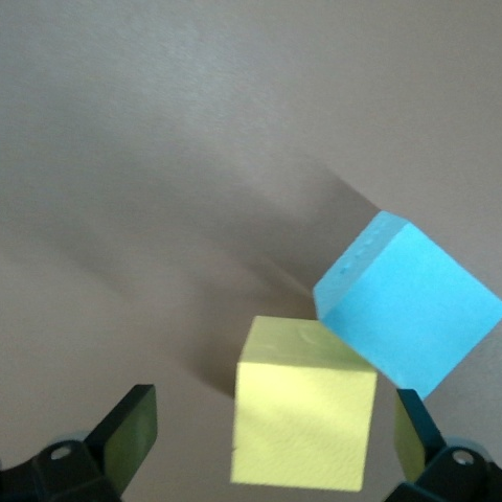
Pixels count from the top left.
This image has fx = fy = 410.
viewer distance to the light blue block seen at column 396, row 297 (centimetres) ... 17.2
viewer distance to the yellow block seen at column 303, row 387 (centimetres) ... 17.7
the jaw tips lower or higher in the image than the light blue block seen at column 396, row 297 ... lower
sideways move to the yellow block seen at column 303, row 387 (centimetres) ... 1.1 right
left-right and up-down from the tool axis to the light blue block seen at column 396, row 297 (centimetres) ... 5.1 right, then 4.4 up
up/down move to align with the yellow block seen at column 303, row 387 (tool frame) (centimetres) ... 0.3 up
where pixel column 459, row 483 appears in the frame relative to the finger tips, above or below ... below
